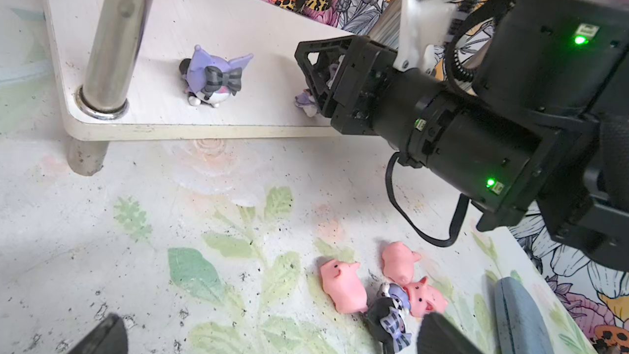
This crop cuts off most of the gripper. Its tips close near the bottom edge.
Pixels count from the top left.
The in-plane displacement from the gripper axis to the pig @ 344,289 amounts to 6.3cm to the right and 14.8cm down.
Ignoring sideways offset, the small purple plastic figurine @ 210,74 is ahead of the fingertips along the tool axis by 16.4cm.
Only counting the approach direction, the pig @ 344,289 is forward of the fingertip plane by 14.5cm.
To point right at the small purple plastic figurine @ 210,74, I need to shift 4.2cm to the left and 2.7cm up.
